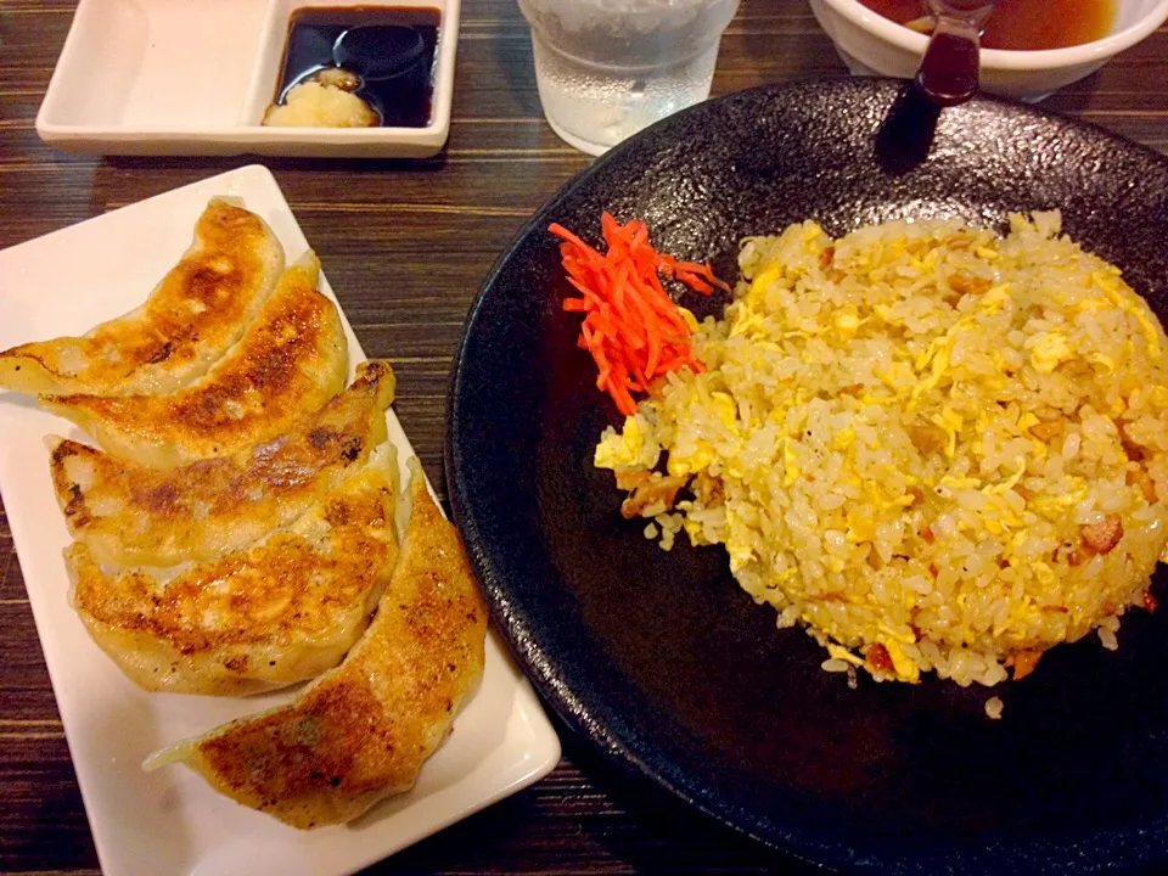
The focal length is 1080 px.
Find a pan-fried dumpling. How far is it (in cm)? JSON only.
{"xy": [363, 697], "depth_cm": 27.3}
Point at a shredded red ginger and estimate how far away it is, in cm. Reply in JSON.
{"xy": [630, 308], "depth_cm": 31.2}
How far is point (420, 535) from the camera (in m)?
0.295
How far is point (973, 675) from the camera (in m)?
0.279
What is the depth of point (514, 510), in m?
0.278
